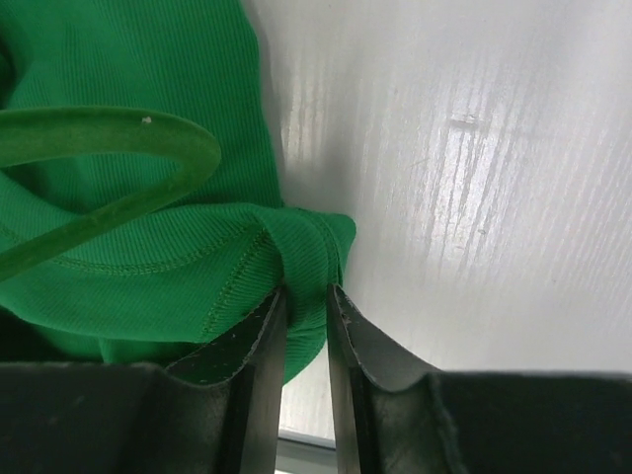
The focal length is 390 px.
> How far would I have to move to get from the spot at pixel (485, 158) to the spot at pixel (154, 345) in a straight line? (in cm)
~15 centimeters
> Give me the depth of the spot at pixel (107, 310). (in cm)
~14 centimeters
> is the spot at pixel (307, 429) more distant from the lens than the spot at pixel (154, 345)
yes
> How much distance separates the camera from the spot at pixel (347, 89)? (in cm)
~15 centimeters
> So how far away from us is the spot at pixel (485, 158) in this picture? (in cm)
~15 centimeters
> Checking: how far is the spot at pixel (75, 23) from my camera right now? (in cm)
~14 centimeters
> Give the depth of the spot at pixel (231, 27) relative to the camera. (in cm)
~14 centimeters
